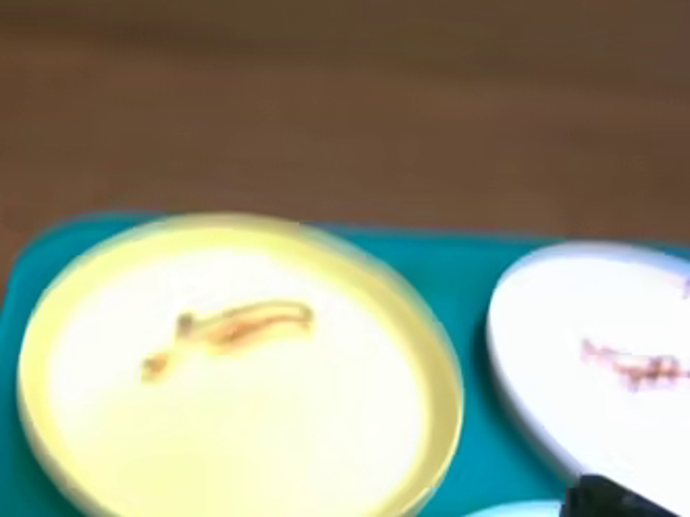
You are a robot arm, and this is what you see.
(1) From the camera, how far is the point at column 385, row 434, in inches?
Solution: 11.5 in
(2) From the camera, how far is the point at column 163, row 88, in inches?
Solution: 19.9 in
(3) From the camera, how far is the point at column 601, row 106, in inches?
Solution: 24.7 in
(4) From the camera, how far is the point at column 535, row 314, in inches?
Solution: 14.5 in
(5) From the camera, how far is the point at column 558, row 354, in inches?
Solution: 14.0 in
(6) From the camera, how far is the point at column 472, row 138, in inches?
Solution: 21.0 in
